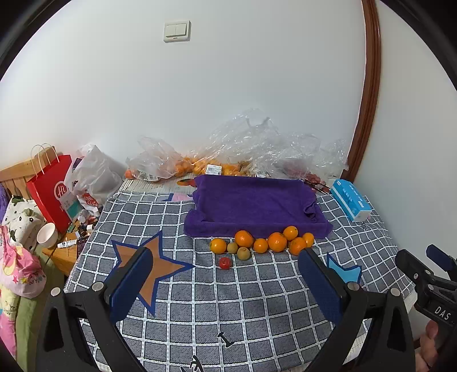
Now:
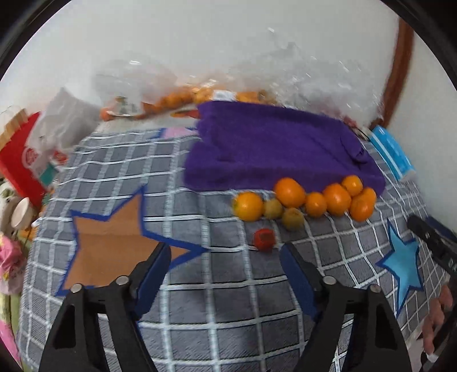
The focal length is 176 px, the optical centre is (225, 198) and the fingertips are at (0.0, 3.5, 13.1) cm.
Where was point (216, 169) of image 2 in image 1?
[201, 225]
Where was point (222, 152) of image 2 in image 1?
[206, 215]
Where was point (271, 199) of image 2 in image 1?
[232, 242]
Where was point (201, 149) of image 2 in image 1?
[194, 213]
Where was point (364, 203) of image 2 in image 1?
[297, 244]
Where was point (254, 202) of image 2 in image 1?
[221, 243]
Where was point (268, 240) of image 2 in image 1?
[227, 264]
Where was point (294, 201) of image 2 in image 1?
[245, 244]
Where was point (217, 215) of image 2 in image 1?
[201, 250]
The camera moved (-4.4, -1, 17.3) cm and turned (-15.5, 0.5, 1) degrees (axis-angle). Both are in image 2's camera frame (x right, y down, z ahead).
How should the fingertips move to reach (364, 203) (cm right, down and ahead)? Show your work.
Same point in image 1: (297, 244)
Lens distortion: too large to triangulate
Estimated depth: about 19.4 cm
Right of the camera: about 20.0 cm
Down from the camera: about 0.7 cm
Offset = (right, down, depth) - fingertips = (20.0, 0.7, 19.4) - (0.0, 3.5, 13.1) = (20.0, -2.8, 6.3) cm
Is that point where the fingertips would close? no
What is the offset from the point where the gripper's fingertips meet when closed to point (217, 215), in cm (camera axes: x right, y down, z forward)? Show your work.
Same point in image 1: (201, 250)
Lens distortion: too large to triangulate
Estimated depth: about 20.3 cm
Right of the camera = (x - centre x) * depth / focal length = (217 - 225) * 20.3 / 176 = -0.9 cm
Down from the camera = (y - centre y) * depth / focal length = (215 - 198) * 20.3 / 176 = 2.0 cm
Offset = (right, down, depth) - fingertips = (-0.9, 2.0, 20.3) - (0.0, 3.5, 13.1) = (-0.9, -1.5, 7.2) cm
Is that point where the fingertips would close? no
